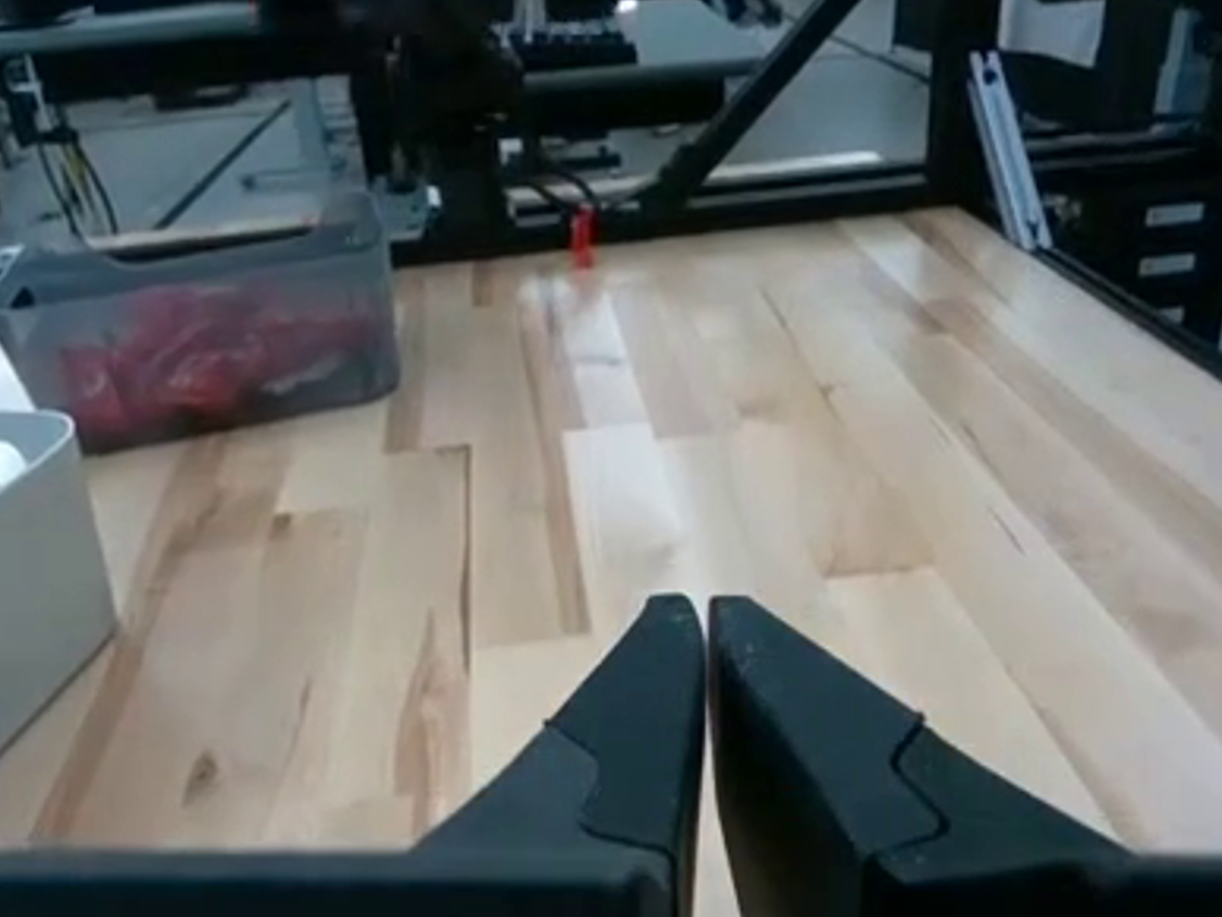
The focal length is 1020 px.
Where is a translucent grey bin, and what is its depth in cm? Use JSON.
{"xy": [218, 338], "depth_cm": 50.1}
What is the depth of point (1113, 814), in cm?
27.7
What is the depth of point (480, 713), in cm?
33.2
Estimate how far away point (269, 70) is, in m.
1.031
